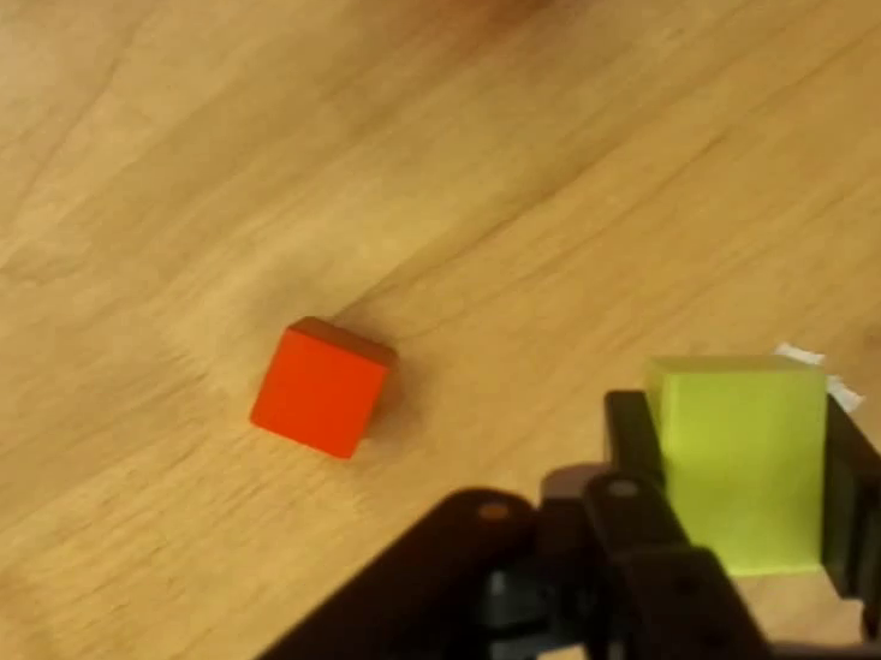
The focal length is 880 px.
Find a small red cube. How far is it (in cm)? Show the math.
Pixel: (322, 391)
Edges: (271, 364), (374, 408)
Size in the image = sqrt((374 - 271)**2 + (408 - 364)**2) = 112 px
Real size ~ 3.3 cm
Distance = focal length * real size / size in the image = 880 * 3.3 / 112 = 25.9 cm
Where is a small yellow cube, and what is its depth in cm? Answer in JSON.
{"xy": [743, 465], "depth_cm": 14.9}
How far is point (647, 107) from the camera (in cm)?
28.5
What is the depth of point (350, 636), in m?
0.095
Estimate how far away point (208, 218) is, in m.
0.283
